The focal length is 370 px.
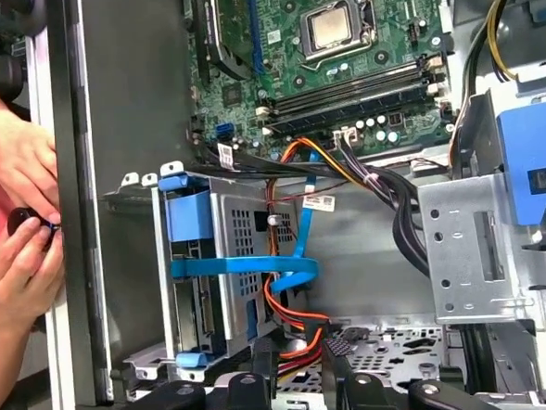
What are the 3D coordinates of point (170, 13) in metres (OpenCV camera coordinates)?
(-0.107, -0.199, 0.384)

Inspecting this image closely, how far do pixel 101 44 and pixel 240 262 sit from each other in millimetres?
202

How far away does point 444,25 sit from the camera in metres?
0.30

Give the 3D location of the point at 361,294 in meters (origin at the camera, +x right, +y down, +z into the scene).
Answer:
(0.081, 0.082, 0.332)

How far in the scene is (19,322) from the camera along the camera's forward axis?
489 mm

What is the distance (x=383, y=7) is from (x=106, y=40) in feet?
0.75

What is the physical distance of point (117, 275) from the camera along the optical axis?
10.41 inches

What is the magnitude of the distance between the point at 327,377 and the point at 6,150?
0.52 metres

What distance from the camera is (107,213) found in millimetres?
264

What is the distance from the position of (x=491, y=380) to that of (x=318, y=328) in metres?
0.09

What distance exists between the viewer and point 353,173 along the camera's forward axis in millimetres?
268

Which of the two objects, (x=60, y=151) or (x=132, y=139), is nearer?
(x=60, y=151)

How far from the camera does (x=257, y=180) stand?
31.0 cm

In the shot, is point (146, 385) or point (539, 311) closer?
point (539, 311)

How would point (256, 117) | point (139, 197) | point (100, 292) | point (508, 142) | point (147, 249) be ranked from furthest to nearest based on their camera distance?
1. point (256, 117)
2. point (147, 249)
3. point (139, 197)
4. point (100, 292)
5. point (508, 142)

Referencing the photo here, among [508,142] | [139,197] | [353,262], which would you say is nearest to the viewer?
[508,142]

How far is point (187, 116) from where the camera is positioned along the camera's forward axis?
0.38m

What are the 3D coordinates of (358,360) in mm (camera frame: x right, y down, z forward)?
(58, 105, 245)

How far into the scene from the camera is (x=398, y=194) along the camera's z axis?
0.802 feet

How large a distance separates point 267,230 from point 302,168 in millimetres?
55

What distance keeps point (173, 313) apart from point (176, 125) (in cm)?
19.8

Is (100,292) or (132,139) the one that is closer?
(100,292)

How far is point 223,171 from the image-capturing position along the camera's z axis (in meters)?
0.31
